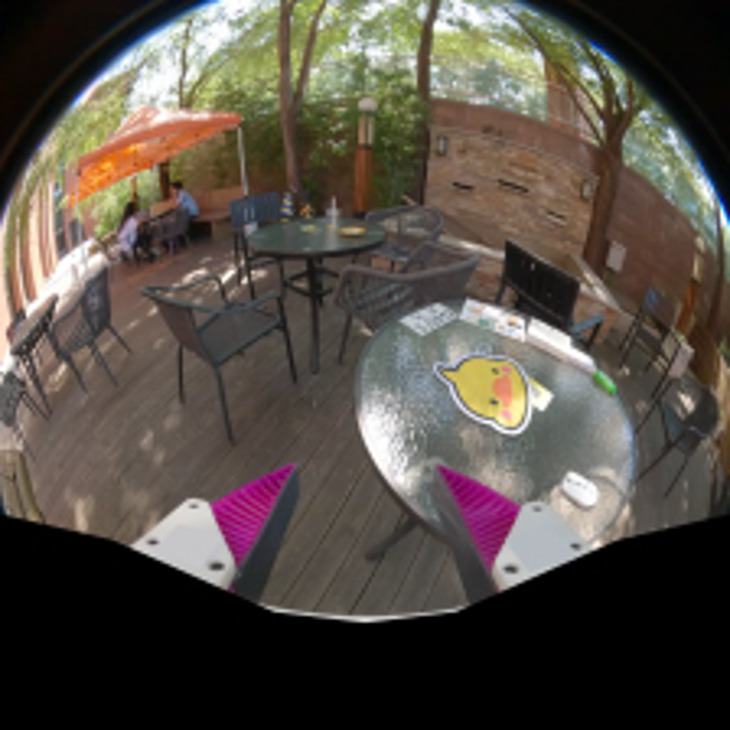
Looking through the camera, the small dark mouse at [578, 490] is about 0.372 m away.
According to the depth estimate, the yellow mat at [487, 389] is 0.591 m from the camera.
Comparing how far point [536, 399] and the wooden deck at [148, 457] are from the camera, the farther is the wooden deck at [148, 457].
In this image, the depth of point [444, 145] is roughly 3.101 m.
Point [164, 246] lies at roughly 3.802 m from the camera.
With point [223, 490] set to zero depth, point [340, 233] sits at 0.396 m.
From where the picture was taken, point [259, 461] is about 1.201 m away.
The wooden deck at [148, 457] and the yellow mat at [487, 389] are 1.556 m apart.
